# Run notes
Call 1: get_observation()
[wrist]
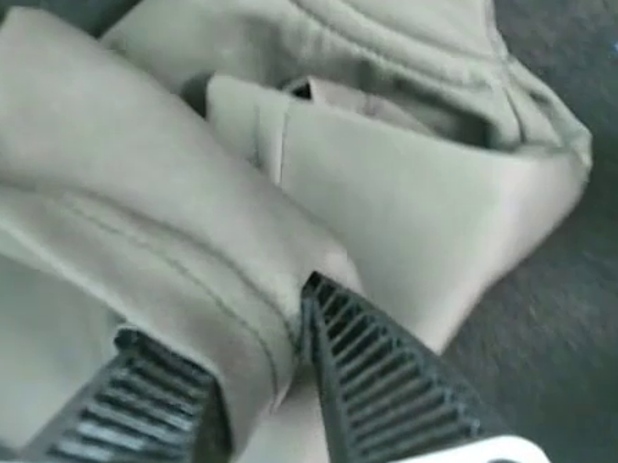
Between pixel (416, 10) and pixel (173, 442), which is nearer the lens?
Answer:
pixel (173, 442)
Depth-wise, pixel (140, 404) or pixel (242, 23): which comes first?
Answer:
pixel (140, 404)
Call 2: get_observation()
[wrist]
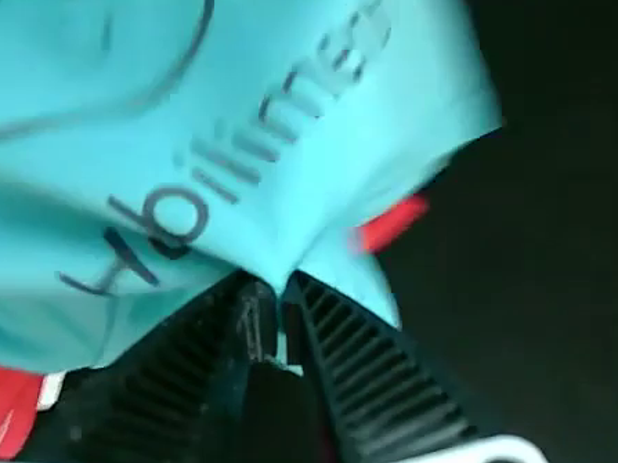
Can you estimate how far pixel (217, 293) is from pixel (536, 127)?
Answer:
around 162mm
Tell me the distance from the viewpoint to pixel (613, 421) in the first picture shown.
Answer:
around 183mm
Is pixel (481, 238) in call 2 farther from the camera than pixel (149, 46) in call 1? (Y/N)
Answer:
Y
